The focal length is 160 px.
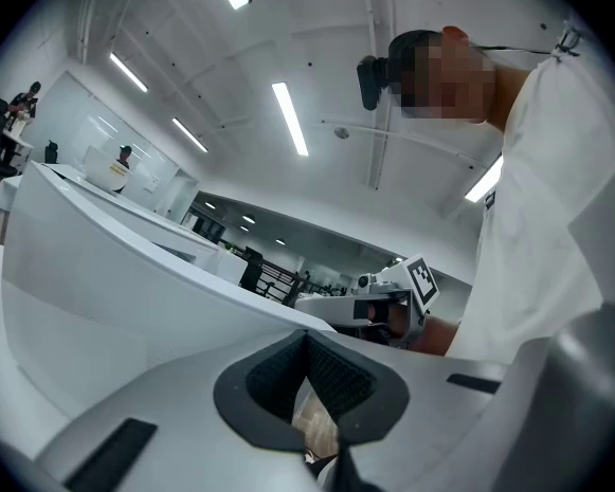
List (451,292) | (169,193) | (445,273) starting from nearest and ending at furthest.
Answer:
(445,273)
(451,292)
(169,193)

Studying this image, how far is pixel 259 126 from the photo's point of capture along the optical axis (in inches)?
123.74

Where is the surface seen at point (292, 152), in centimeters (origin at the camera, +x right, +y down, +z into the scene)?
(-35.1, -226.1, 358.3)

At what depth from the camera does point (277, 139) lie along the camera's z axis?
3.332m

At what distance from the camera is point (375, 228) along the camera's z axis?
3.210 metres

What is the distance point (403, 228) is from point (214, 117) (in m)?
5.338

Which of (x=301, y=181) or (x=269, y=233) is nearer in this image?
(x=301, y=181)

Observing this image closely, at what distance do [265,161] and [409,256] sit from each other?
14.108 feet

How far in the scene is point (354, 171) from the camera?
3.320 metres

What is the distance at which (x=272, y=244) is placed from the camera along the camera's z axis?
516.8 cm

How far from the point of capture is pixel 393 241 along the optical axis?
308.4cm

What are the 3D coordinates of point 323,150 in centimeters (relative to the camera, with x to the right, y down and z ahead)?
(34.0, -203.2, 314.1)

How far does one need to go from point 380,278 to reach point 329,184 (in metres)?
3.690

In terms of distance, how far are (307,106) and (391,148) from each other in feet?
5.295

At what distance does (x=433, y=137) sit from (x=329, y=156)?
2028 millimetres

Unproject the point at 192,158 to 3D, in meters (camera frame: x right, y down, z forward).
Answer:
(-3.578, -2.795, 4.028)

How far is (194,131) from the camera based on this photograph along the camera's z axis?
141.82 inches

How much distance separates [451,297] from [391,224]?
261.0 centimetres

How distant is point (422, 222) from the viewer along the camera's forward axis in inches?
116.81

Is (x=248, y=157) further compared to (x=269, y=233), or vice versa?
(x=269, y=233)

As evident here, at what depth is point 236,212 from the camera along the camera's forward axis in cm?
509.9

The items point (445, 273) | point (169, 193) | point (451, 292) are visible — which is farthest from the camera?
point (169, 193)

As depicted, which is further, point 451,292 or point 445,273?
point 451,292
